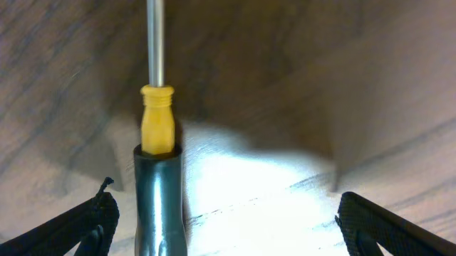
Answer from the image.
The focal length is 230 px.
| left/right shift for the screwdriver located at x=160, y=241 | left 2.5 cm |
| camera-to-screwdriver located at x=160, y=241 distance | 9.0 cm |
